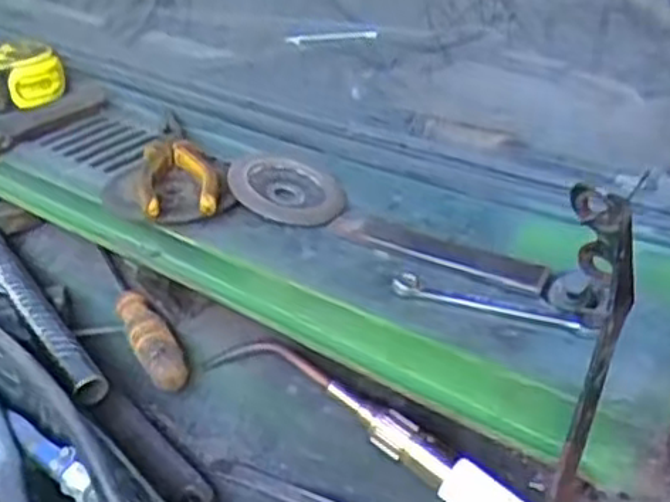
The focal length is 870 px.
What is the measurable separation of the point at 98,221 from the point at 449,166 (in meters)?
0.248

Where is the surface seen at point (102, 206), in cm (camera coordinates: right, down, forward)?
(-15.9, -3.1, 60.5)

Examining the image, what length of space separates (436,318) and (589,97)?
0.351m

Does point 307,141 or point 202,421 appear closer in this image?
point 202,421

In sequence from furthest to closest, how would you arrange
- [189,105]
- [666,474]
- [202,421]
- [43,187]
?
[189,105] > [43,187] > [202,421] > [666,474]

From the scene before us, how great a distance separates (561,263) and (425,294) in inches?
4.06

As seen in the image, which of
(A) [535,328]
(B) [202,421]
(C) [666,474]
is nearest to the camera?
(C) [666,474]

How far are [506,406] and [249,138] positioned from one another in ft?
1.011

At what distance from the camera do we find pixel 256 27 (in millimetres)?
753

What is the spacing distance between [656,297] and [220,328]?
29.5cm

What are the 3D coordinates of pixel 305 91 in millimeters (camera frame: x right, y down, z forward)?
(-23, -128, 699)

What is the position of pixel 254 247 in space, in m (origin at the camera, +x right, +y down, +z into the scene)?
(-0.052, -0.002, 0.564)

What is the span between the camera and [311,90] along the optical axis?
27.62 inches

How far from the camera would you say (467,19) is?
0.681m

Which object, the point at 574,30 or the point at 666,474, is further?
the point at 574,30

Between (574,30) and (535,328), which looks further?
(574,30)

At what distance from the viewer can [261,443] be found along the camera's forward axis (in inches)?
22.02

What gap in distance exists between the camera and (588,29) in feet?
2.165

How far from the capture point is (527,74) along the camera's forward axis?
0.743 m

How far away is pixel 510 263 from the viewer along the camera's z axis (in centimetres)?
55.1

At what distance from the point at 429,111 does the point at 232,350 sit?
227mm

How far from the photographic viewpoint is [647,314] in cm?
52.4

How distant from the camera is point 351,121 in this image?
2.169 ft
